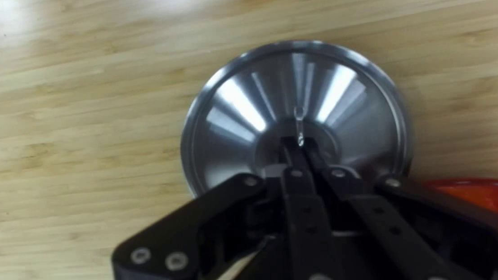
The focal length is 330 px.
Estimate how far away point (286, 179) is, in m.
0.123
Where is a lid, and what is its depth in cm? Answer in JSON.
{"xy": [284, 91], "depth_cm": 17.1}
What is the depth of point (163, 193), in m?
0.232
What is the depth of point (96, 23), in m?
0.190
